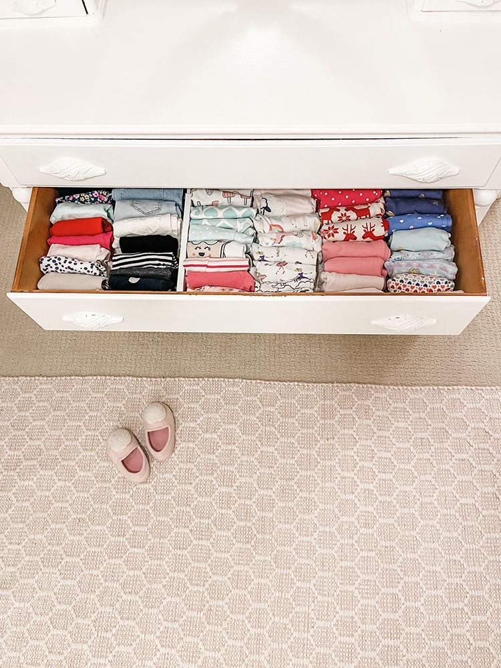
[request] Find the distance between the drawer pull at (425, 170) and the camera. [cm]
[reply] Around 161.2 centimetres.
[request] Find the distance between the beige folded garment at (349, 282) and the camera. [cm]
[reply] Around 172.5 centimetres.
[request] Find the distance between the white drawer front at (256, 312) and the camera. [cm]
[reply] Around 168.2 centimetres.
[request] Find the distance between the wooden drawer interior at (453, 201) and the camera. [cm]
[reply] Around 173.4 centimetres.
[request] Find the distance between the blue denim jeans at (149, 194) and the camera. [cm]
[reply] Around 176.1 centimetres.
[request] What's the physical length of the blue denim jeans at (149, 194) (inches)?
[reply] Around 5.6 inches.
